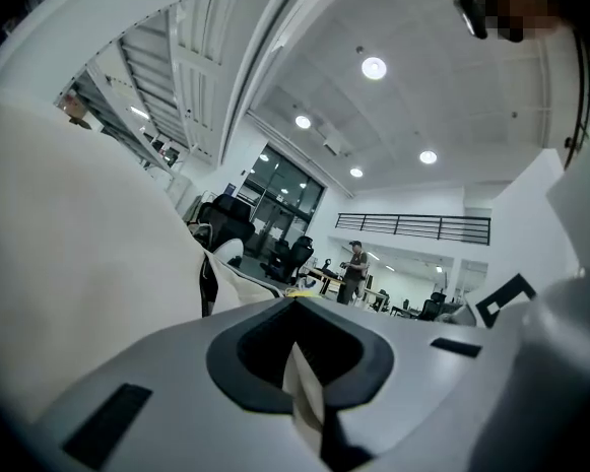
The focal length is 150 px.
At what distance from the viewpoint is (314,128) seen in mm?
4838

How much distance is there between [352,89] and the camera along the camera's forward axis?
323.3cm

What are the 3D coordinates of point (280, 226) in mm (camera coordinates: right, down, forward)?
(-583, -374, 6214)

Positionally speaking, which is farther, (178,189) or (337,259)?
(337,259)

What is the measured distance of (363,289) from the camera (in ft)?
10.347

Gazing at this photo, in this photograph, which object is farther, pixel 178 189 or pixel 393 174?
pixel 393 174

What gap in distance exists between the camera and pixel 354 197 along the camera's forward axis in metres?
7.040

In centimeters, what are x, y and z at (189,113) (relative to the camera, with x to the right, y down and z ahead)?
(-115.1, -130.9, 114.3)

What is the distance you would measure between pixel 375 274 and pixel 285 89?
27.533 feet

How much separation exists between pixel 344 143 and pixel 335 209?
117.72 inches

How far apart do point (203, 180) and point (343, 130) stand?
5357 millimetres

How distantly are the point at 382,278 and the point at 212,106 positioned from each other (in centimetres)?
811.4

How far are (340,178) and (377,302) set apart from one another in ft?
18.391

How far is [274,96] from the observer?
4.347 meters

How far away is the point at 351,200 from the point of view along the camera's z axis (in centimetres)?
706.4

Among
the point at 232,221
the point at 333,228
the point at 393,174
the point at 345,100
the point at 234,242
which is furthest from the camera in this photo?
the point at 333,228

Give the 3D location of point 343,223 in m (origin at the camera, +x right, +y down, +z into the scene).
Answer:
(2.229, -0.543, 6.787)

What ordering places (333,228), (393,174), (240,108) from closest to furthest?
1. (240,108)
2. (393,174)
3. (333,228)

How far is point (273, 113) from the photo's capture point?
491.6 centimetres

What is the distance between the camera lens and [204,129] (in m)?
2.792

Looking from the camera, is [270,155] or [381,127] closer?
[381,127]

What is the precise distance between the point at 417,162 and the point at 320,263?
5.694 metres

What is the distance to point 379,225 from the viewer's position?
541.8cm
